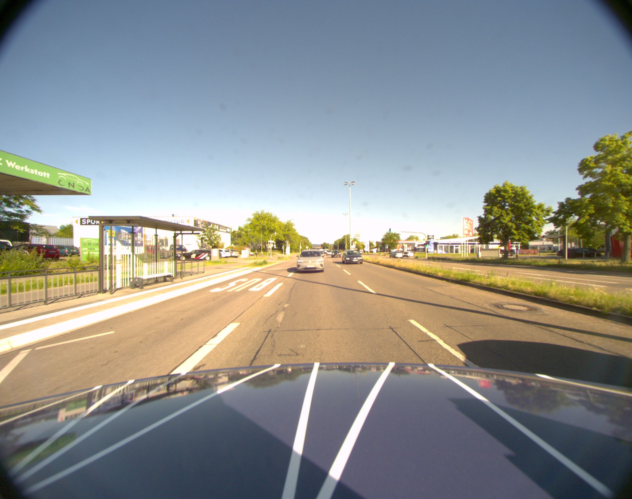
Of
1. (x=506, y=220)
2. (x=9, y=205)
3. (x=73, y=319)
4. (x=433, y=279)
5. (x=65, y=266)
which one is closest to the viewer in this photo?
(x=73, y=319)

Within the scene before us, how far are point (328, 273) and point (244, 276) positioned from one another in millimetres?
5695

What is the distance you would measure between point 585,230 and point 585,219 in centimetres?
95

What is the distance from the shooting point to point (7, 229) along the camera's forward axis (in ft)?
113

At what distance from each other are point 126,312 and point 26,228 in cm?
4910

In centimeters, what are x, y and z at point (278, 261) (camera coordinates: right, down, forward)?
(-602, 142, 3481)

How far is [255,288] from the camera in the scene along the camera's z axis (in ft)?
33.1

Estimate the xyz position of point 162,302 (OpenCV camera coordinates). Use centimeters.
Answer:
(-524, 172, 753)

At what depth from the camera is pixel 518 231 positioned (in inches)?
1128

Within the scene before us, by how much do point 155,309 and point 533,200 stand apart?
4040 cm

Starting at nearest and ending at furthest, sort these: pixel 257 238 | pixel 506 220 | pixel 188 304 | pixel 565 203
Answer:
pixel 188 304
pixel 565 203
pixel 506 220
pixel 257 238

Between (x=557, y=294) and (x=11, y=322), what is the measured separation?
10.3 meters

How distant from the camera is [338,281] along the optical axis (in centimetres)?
1170

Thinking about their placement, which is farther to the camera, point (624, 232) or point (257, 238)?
point (257, 238)

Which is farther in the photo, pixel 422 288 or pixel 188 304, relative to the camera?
pixel 422 288

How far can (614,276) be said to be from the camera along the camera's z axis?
13.6 m

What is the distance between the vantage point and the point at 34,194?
14585 mm

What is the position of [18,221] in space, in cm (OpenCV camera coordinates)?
(-4318, -436, 3208)

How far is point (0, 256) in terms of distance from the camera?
35.2ft

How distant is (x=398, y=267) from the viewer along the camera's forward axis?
16503mm

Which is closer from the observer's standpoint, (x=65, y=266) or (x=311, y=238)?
(x=65, y=266)

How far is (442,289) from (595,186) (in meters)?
24.4

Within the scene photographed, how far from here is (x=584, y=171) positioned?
20131mm
